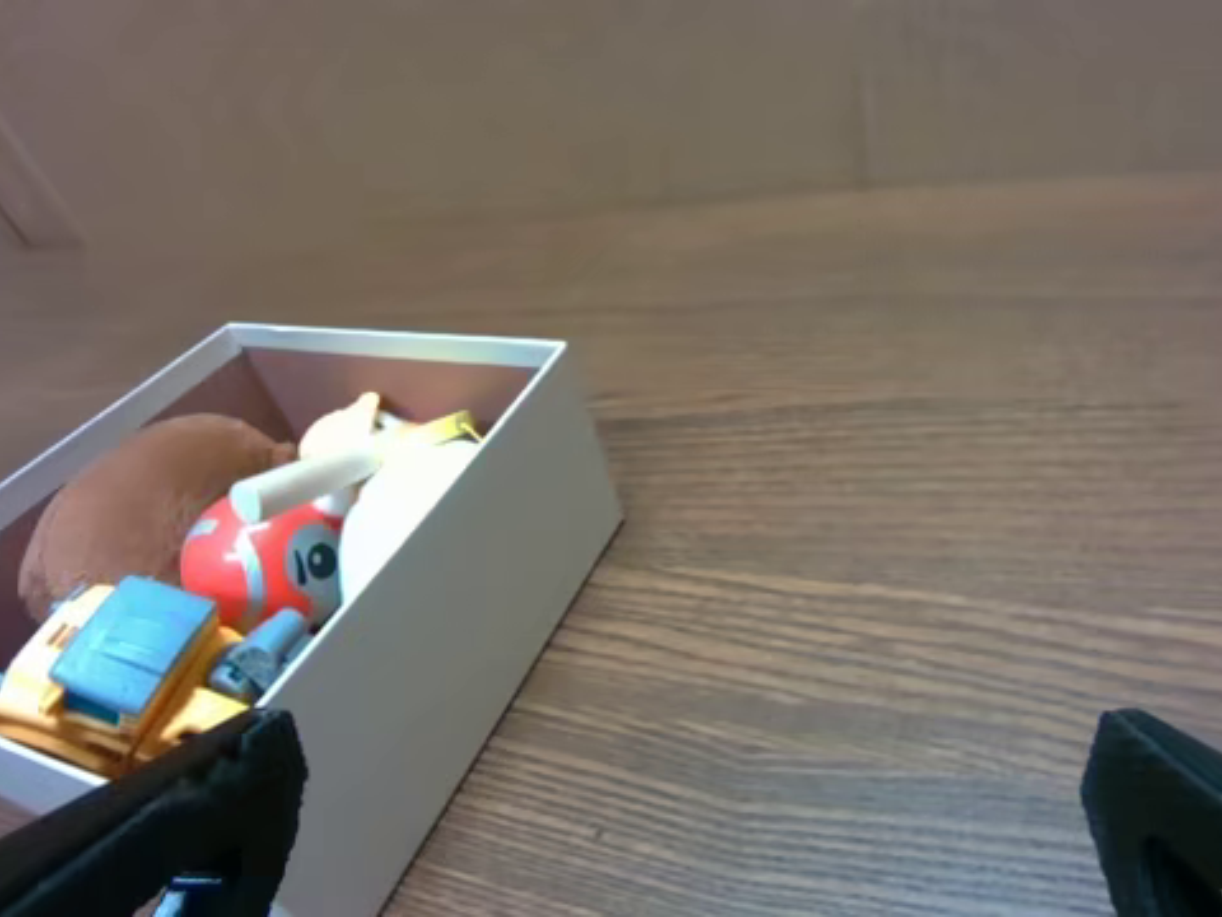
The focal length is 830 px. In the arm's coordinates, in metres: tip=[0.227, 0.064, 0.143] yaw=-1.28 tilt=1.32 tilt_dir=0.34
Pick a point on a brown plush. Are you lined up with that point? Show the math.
Brown plush: at (115, 520)
Where the gripper would land if lowered straight down: below the picture
Gap right in the picture ≈ -0.230 m
Gap up in the picture ≈ 0.167 m
Picture right, in the arm's axes = (cos(yaw), sin(yaw)) = (cos(-1.28), sin(-1.28)) = (0.287, -0.958)
Picture up, in the arm's axes = (-sin(yaw), cos(yaw)) = (0.958, 0.287)
Move = gap right × picture right + gap up × picture up = -0.230 × (0.287, -0.958) + 0.167 × (0.958, 0.287) = (0.094, 0.268) m
Target = tip + move = (0.227, 0.064) + (0.094, 0.268) = (0.321, 0.332) m
Length of the move = √(0.094² + 0.268²) = 0.284 m
Lined up (within 0.02 m)? 0.284 ≥ 0.02, so no
